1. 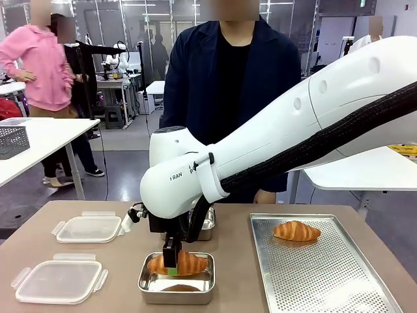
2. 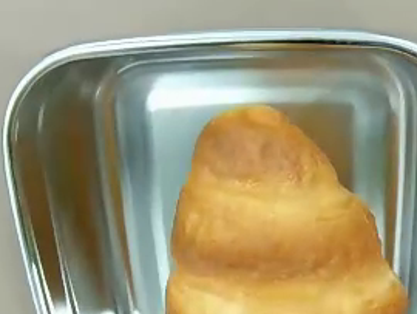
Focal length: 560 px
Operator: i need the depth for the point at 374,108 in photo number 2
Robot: 7.2 in.
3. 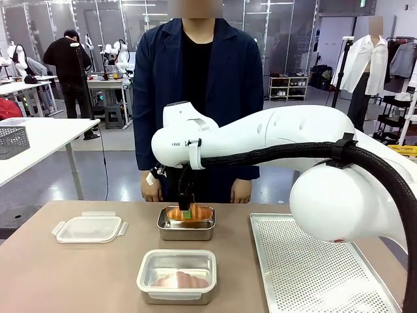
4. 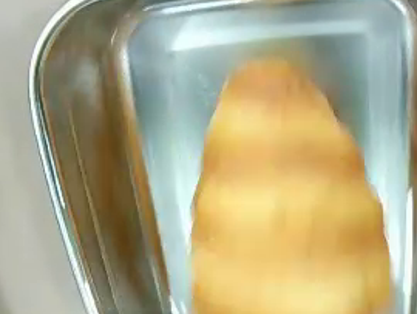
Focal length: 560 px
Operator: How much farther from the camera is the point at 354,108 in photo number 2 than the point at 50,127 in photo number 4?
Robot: 1.2 in.
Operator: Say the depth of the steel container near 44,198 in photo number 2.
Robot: 6.6 in.
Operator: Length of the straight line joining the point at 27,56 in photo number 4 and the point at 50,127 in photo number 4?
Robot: 2.5 in.
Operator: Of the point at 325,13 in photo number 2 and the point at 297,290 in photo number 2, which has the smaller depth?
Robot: The point at 297,290 in photo number 2.
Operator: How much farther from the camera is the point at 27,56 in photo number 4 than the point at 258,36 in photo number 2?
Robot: 2.7 in.
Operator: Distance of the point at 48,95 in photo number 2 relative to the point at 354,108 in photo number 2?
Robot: 3.9 in.
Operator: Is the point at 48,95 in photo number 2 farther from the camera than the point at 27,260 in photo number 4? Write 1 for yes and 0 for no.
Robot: 0
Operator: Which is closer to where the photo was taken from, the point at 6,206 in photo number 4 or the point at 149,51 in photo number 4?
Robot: The point at 149,51 in photo number 4.
